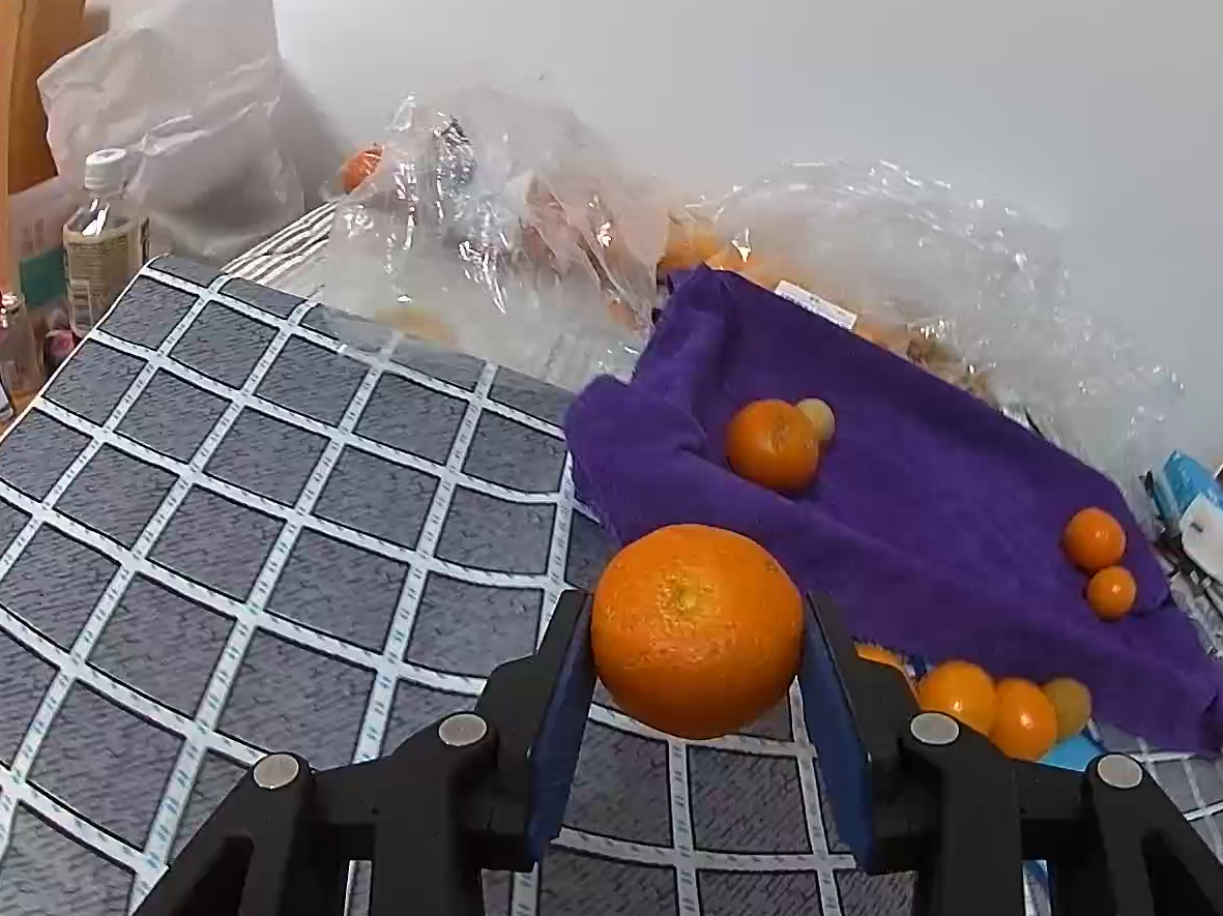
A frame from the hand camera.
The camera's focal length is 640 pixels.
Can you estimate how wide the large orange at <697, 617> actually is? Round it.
4cm
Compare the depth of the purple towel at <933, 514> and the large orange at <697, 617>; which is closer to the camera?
The large orange
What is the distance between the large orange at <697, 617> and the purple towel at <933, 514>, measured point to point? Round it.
25cm
